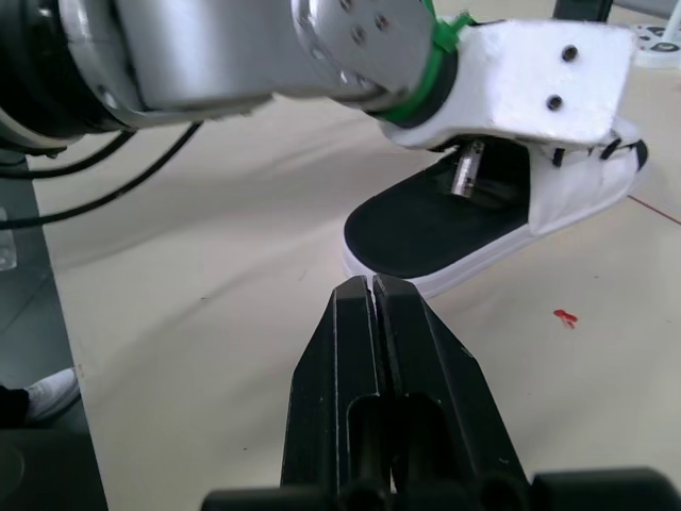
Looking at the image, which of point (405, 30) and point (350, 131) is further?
point (350, 131)

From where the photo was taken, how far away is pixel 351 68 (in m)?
0.146

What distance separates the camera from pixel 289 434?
6.0cm

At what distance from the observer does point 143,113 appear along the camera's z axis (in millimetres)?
138

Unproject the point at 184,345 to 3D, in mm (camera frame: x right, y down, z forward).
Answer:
(-86, 49, 229)

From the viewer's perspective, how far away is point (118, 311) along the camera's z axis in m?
0.244

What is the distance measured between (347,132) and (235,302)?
0.188m

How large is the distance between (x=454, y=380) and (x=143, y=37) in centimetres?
13.2

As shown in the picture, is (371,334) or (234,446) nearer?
(371,334)

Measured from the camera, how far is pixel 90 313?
9.58 inches

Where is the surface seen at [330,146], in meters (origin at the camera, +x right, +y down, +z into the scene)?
(-0.009, -0.092, 0.345)

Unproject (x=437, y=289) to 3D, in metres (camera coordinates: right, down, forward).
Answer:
(0.056, 0.018, 0.240)

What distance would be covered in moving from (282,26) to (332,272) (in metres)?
0.151

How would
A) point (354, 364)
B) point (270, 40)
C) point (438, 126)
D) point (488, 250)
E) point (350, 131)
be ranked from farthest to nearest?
point (350, 131)
point (488, 250)
point (438, 126)
point (270, 40)
point (354, 364)

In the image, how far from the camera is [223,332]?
0.233 m

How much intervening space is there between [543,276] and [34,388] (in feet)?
3.554

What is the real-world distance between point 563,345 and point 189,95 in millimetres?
213

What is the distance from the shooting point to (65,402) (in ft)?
3.023

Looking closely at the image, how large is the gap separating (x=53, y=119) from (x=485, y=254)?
8.67 inches

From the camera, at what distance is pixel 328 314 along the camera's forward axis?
0.257 feet

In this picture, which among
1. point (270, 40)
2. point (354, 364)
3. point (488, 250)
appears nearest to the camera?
point (354, 364)

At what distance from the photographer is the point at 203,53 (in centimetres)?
12.3

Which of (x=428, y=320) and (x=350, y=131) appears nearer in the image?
(x=428, y=320)
